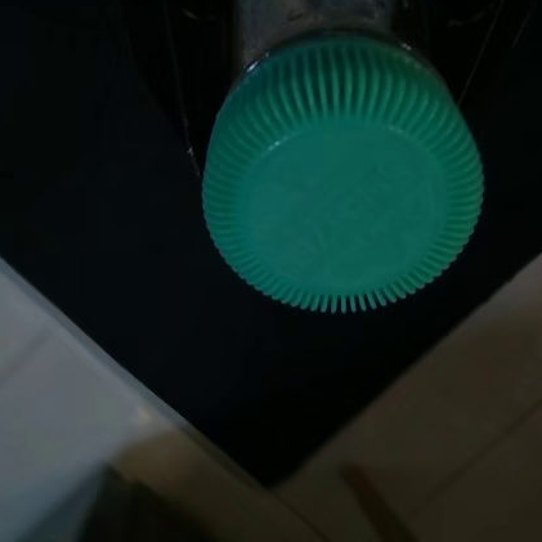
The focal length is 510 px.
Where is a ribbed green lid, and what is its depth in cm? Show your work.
Pixel: (343, 174)
Endpoints: (205, 173), (480, 173)
Size in pixels = 480 - 205 = 275 px
Real size ≈ 3.6 cm
Depth = focal length × real size / size in pixels = 510 × 3.6 / 275 = 6.7 cm
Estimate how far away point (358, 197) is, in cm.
6.5
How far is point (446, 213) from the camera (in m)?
0.067
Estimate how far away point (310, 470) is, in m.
0.760
